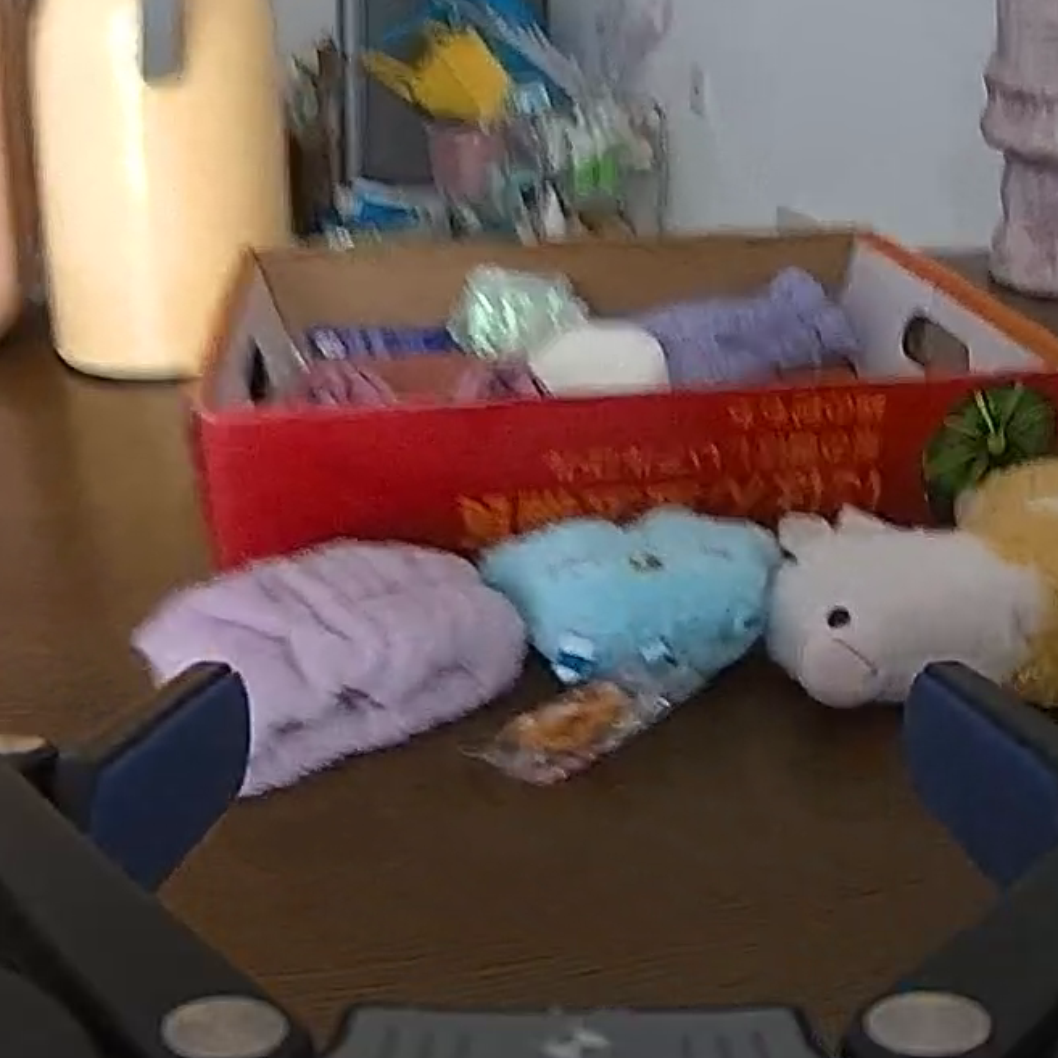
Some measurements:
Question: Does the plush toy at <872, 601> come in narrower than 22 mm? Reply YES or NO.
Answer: NO.

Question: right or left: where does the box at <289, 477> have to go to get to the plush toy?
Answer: Right.

